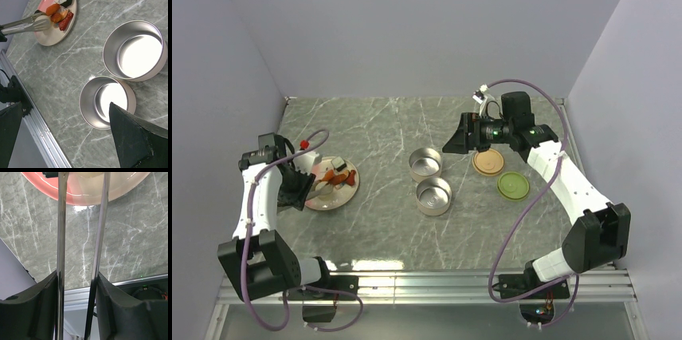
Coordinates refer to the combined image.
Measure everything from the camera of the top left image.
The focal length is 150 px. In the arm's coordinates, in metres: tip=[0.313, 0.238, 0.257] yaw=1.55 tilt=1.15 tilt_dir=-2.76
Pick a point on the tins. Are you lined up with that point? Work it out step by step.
Tins: pixel (135, 49)
Where the gripper would land if it went straight down: (140, 105)
Gap right in the image ≈ -0.001 m
Gap up in the image ≈ 0.126 m
Image right, in the arm's axes = (cos(yaw), sin(yaw)) = (cos(1.55), sin(1.55)) = (0.021, 1.000)
Image up, in the arm's axes = (-sin(yaw), cos(yaw)) = (-1.000, 0.021)
Move = gap right · image right + gap up · image up = -0.001 · (0.021, 1.000) + 0.126 · (-1.000, 0.021) = (-0.126, 0.002) m
Target = tip + move = (0.313, 0.238) + (-0.126, 0.002) = (0.187, 0.240) m
Distance to move = √((-0.126)² + 0.002²) = 0.126 m
Lined up (within 0.02 m)? 0.126 ≥ 0.02, so no
